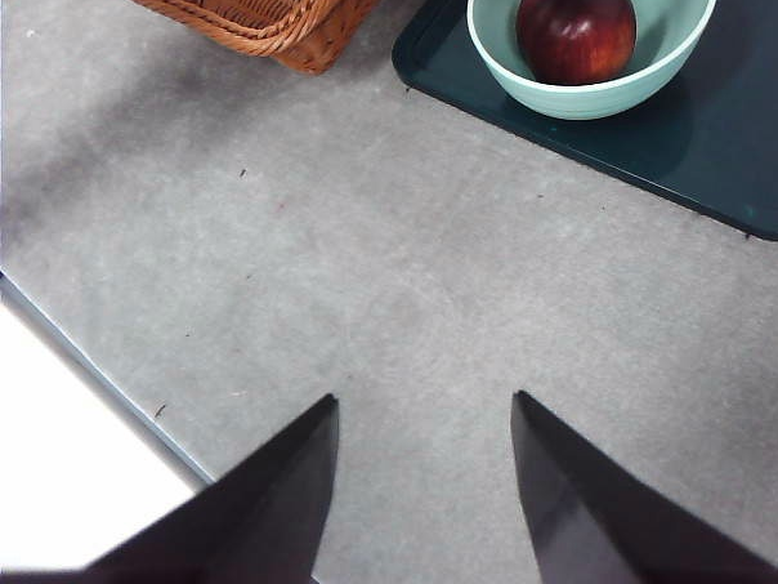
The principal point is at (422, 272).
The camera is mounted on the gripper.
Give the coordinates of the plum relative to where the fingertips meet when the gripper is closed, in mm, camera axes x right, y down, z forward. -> (74, -152, 162)
